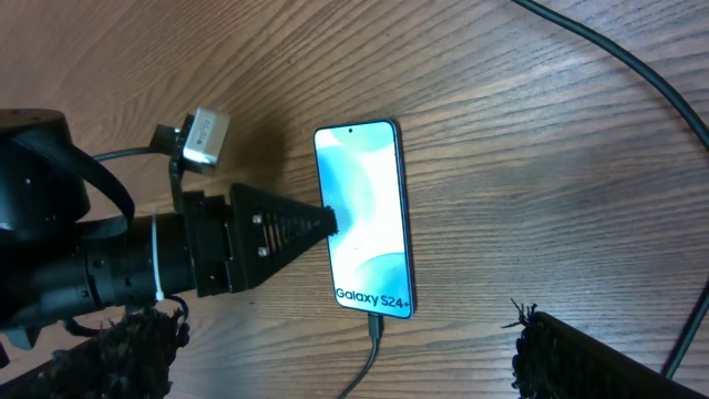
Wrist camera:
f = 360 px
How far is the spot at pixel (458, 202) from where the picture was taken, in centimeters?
25.5 centimeters.

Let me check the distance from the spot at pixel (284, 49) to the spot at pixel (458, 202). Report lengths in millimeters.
192 millimeters.

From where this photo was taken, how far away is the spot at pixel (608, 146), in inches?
8.0 inches.

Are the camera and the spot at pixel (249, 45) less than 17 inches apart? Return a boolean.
True

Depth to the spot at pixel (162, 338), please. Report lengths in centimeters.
8.8 centimeters.

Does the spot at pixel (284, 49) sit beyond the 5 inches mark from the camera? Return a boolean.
True

